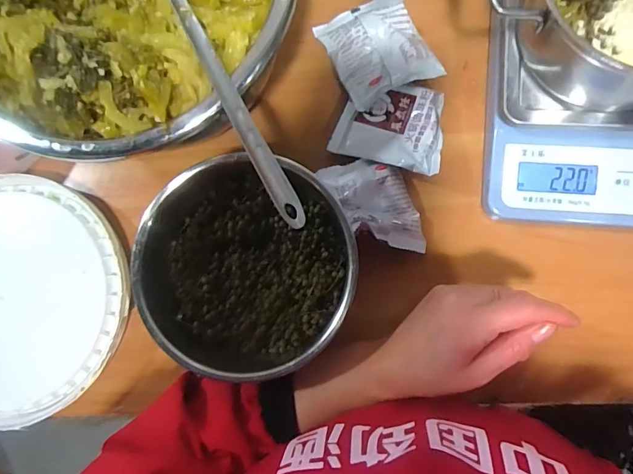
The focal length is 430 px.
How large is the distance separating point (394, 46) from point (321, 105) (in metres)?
0.08

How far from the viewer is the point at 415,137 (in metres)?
0.35

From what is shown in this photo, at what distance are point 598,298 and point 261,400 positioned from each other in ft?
0.93

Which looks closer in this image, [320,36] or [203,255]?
[203,255]

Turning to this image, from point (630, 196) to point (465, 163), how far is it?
128mm

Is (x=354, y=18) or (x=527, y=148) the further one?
(x=354, y=18)

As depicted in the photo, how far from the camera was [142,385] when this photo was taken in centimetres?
40.3

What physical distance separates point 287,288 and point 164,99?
0.16 metres

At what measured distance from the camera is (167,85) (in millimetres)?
287

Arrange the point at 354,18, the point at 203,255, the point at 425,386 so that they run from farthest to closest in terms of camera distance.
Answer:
1. the point at 354,18
2. the point at 203,255
3. the point at 425,386

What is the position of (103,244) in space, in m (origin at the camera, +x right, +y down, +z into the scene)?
(-0.185, 0.007, 0.382)

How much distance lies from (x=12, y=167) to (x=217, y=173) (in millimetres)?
213

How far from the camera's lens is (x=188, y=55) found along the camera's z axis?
288 millimetres

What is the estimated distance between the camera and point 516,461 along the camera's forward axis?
0.24m

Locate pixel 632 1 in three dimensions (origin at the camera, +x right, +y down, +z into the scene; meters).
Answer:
(0.207, -0.154, 0.275)

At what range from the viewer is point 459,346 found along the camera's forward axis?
26.8 cm

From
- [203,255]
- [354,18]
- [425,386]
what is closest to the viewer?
[425,386]

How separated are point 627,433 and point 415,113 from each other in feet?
1.26

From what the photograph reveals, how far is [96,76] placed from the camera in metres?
0.27

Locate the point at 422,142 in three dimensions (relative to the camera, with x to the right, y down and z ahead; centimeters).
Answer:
(8.7, -7.7, 35.0)

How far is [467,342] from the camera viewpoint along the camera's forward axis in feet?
0.87

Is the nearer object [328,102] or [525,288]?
[525,288]

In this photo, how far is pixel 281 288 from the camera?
338mm
